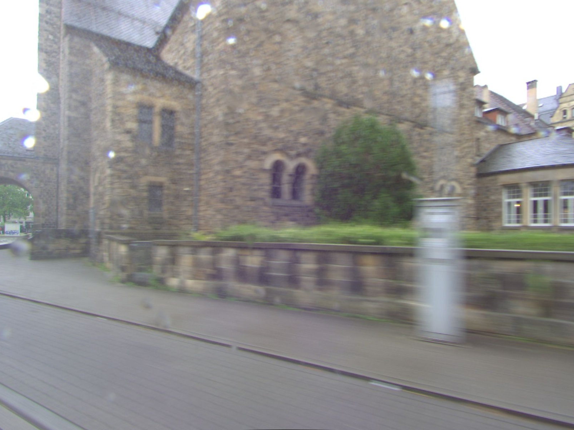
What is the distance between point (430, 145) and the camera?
1855cm

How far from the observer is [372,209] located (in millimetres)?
12154

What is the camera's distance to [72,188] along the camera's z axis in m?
17.2

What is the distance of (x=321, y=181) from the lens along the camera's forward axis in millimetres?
12569

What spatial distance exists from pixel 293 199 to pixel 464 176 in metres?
11.3

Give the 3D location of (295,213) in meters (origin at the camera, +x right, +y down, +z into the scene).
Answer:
(0.34, -0.05, 13.59)

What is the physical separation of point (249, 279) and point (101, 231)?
28.0ft

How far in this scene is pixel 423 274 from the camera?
5.08 meters

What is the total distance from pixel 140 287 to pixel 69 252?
9223mm

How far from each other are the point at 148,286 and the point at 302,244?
14.4 ft

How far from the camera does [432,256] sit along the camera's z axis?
442 cm

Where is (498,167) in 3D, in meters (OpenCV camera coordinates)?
(13.73, -2.93, 22.91)

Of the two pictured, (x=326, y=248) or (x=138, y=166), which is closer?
(x=326, y=248)

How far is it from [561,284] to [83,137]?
63.7 ft

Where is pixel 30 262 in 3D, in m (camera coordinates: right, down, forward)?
(-9.42, 1.68, 12.89)

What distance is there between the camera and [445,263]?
444 cm

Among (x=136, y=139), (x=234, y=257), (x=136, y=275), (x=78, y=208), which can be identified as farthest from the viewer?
(x=78, y=208)

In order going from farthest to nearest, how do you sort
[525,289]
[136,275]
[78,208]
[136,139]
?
[78,208], [136,139], [136,275], [525,289]

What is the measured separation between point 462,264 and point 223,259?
4.28 meters

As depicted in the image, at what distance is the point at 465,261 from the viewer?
4.78 metres

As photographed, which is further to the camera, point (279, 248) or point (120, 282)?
point (120, 282)

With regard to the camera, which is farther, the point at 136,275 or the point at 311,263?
the point at 136,275

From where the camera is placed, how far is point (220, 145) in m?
12.0
